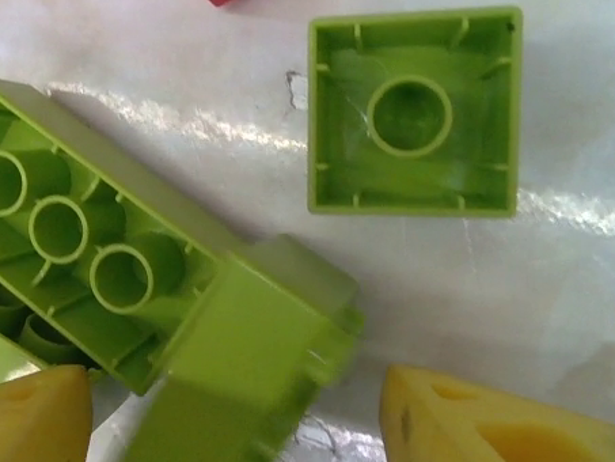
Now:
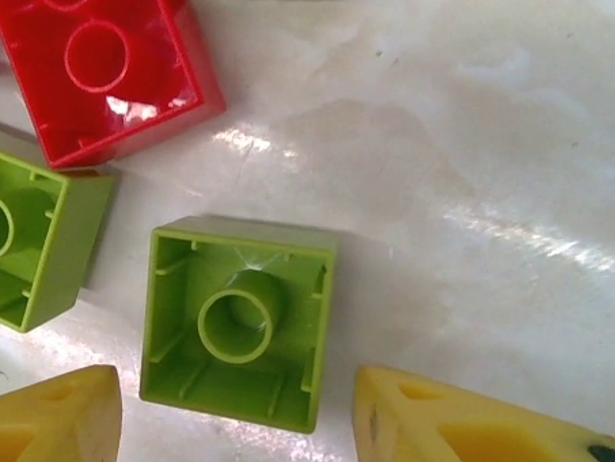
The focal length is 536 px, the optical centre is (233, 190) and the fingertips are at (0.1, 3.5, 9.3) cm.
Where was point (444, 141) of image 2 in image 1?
out of view
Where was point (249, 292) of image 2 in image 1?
[422, 76]
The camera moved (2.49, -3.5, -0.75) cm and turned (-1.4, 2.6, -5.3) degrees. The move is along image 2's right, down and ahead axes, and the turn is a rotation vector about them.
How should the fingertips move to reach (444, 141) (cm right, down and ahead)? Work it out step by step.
In image 1: out of view, so can't triangulate
Depth by eye ≈ 10.4 cm
Right of the camera = (x − centre x) × depth ÷ focal length = (444 − 233) × 10.4 ÷ 536 = 4.1 cm
Down from the camera = (y − centre y) × depth ÷ focal length = (141 − 190) × 10.4 ÷ 536 = -1.0 cm
Offset = (right, down, depth) − fingertips = (4.1, -1.0, 10.4) − (0.1, 3.5, 9.3) = (4.0, -4.5, 1.1) cm
If I closed now, would that point be between the fingertips? no
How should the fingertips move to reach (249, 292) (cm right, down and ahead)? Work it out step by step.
In image 1: (422, 76)
Lens distortion: small
Without the rotation = (422, 76) rotated by (1.4, -2.6, 5.3) degrees = (406, 81)
Shift in y = 81 − 292 = -211 px
Pixels from centre = 81 − 190 = -109 px
Depth = (focal length × move down − pixels from centre × move ahead) ÷ shift = (536 × (-3.5) − (-109) × (-0.75)) ÷ (-211) = (-1876 − 81.75) ÷ (-211) = -1957.75 ÷ (-211) = 9.3 cm
Right of the camera = (x − centre x) × depth ÷ focal length = (249 − 233) × 9.3 ÷ 536 = 0.3 cm
Down from the camera = (y − centre y) × depth ÷ focal length = (292 − 190) × 9.3 ÷ 536 = 1.8 cm
Offset = (right, down, depth) − fingertips = (0.3, 1.8, 9.3) − (0.1, 3.5, 9.3) = (0.2, -1.7, 0.0) cm
If I closed now, would that point be between the fingertips? maybe
